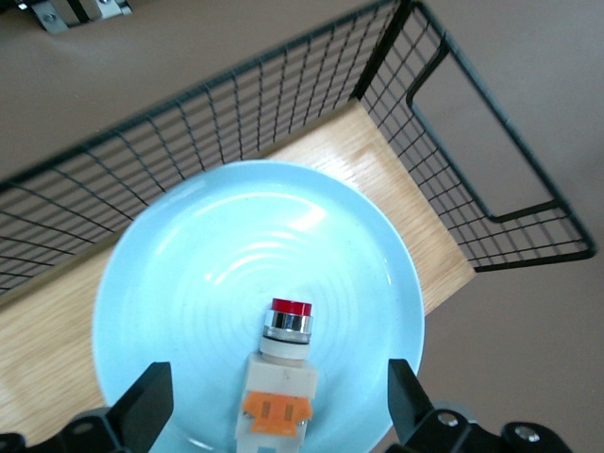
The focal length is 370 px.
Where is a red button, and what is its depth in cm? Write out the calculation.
Location: (280, 378)
Edge pixels: (245, 373), (316, 384)
Size in pixels = √((316 − 245)² + (384 − 373)²) = 72 px
Actual size ≈ 4.6 cm
Distance from the camera = focal length × actual size ÷ size in pixels = 370 × 4.6 ÷ 72 = 23.6 cm
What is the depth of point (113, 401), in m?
0.209
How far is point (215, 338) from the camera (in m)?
0.241
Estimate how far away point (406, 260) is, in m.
0.230
